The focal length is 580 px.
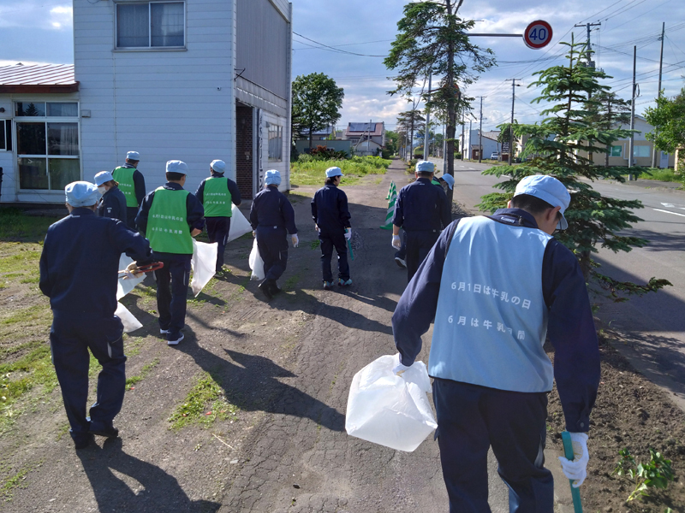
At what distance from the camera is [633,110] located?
41438 millimetres

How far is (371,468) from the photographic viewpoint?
158 inches

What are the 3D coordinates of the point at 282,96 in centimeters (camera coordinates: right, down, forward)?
(-244, -658, 2377)

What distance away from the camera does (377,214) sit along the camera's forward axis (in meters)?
18.3

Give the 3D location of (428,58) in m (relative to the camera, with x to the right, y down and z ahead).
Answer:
(2.30, -5.29, 15.47)

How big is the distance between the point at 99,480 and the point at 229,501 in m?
0.92

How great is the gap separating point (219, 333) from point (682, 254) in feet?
32.6

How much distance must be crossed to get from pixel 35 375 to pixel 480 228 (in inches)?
187

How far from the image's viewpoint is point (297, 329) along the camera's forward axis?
707cm

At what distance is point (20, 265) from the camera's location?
10281 millimetres

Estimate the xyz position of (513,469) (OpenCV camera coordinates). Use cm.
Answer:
(79, 99, 268)

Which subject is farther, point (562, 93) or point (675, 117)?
point (675, 117)

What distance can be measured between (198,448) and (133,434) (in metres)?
0.59

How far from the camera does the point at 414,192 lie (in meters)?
7.64

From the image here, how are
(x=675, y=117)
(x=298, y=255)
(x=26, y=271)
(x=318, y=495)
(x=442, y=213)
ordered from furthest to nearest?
(x=675, y=117)
(x=298, y=255)
(x=26, y=271)
(x=442, y=213)
(x=318, y=495)

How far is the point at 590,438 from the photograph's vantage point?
171 inches

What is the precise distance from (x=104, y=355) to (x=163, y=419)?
80 cm

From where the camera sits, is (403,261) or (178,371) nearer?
(178,371)

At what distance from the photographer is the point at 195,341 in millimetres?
6621

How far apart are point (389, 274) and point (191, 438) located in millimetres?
6188

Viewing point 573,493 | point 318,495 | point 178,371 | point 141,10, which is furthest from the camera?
point 141,10

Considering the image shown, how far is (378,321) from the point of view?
7.45 meters

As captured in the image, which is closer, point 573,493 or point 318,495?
point 573,493
